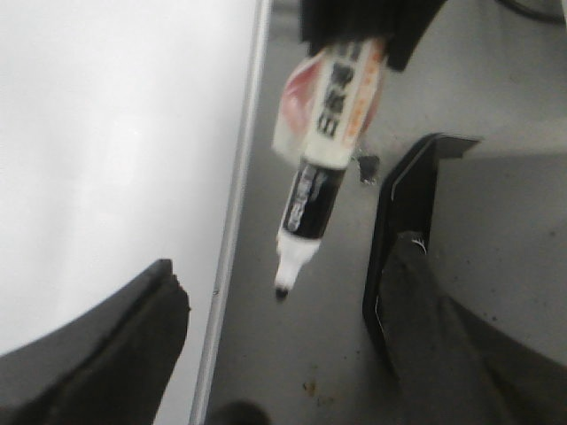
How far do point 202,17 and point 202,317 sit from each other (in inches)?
10.14

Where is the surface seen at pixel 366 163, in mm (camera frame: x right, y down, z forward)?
(203, -73, 1074)

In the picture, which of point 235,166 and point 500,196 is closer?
point 235,166

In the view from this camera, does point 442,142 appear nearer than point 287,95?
No

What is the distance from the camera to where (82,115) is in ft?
0.947

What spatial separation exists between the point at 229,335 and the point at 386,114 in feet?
2.203

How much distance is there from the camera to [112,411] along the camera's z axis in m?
0.080

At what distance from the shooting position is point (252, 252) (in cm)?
108.4

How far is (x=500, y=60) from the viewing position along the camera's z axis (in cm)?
108.8

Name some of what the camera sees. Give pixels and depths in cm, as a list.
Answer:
- black stand (402,203): 93.9 cm
- marker (323,169): 13.5 cm

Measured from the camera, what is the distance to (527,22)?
109.7 cm

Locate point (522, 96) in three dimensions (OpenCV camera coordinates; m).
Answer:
(0.582, -0.237, 1.071)

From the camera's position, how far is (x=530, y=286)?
555mm

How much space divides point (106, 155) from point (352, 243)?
2.726 ft

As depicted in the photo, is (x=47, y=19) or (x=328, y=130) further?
(x=47, y=19)

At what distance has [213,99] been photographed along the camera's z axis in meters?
0.377

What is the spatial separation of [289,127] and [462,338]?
83mm

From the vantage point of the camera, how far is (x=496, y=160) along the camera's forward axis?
2.214ft
